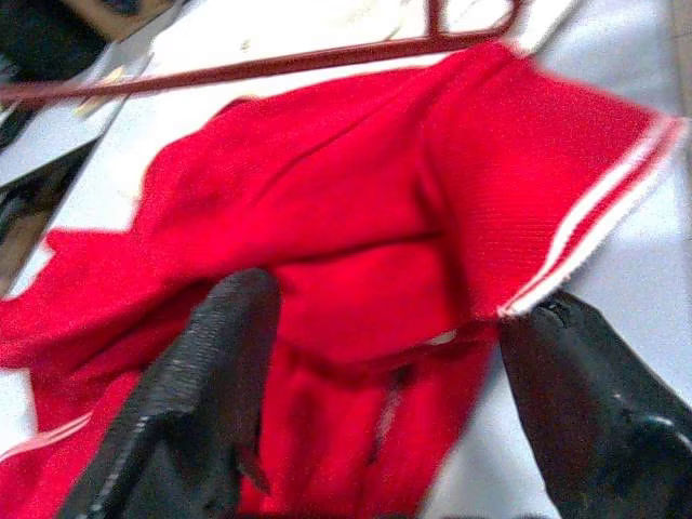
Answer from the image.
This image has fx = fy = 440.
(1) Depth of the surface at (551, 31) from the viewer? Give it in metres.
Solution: 0.239
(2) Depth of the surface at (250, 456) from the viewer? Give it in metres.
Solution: 0.079
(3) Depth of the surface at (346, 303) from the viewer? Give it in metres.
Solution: 0.133
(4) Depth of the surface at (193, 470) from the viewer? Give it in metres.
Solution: 0.062
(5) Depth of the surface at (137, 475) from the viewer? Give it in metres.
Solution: 0.055
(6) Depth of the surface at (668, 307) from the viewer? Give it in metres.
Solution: 0.149
